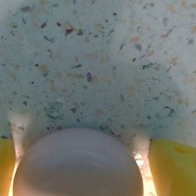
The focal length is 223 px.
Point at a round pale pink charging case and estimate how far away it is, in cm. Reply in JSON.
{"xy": [77, 168], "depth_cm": 7.3}
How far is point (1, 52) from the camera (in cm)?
8.2
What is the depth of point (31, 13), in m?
0.078
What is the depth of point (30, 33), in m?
0.080
